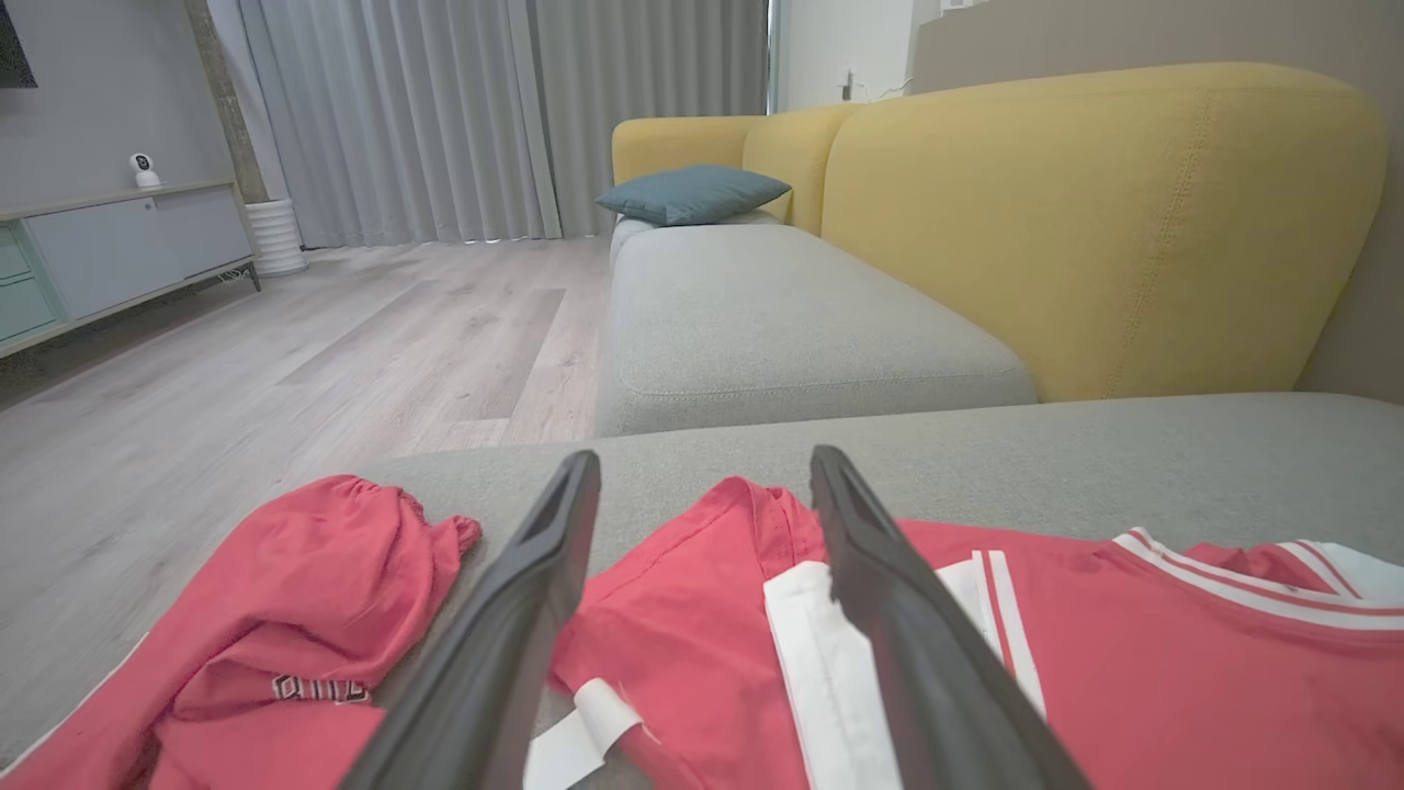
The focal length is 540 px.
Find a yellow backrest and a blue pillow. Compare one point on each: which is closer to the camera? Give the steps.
Yellow backrest: pixel (1123, 212), depth ~ 58.7 cm
Blue pillow: pixel (704, 193), depth ~ 165.0 cm
Comparison: 58.7 < 165.0
Closer: yellow backrest
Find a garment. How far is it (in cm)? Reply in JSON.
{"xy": [231, 706], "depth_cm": 20.6}
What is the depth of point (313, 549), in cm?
28.6
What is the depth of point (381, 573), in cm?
26.9
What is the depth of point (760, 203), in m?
1.76
